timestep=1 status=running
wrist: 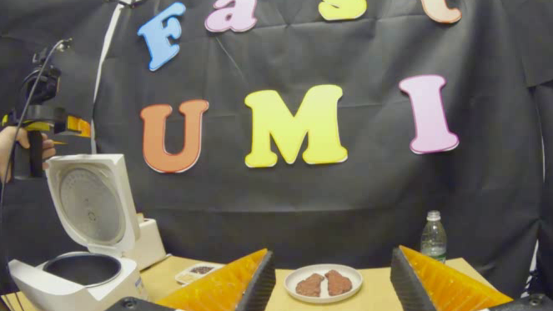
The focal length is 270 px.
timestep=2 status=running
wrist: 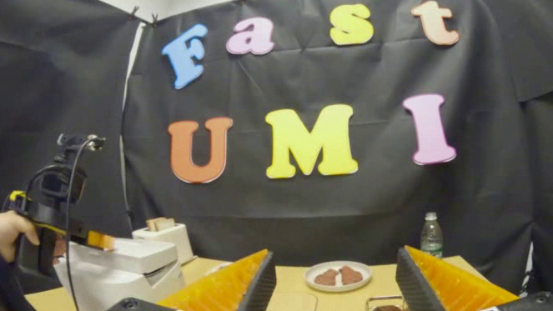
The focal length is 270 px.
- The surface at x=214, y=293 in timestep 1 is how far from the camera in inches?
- The camera is 4.1 inches from the surface at x=214, y=293 in timestep 1.
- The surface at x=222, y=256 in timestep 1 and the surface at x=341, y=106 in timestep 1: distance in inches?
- approx 29.2 inches
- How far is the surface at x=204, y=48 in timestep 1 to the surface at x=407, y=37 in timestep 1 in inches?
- About 31.9 inches apart.
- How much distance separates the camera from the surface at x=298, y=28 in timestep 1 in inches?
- Looks like 37.2 inches.
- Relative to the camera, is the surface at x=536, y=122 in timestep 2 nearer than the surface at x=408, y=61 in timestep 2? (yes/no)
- yes
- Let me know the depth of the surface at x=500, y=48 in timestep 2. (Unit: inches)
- The surface at x=500, y=48 in timestep 2 sits about 32.1 inches away.
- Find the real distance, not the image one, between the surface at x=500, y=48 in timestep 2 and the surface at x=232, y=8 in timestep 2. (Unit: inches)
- Roughly 54.2 inches in a straight line.
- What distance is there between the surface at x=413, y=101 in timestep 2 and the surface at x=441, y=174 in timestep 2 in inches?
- About 13.3 inches.
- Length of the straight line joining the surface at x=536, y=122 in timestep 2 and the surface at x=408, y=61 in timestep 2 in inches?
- About 24.6 inches, straight-line.
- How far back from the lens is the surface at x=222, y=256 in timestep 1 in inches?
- 35.7 inches.
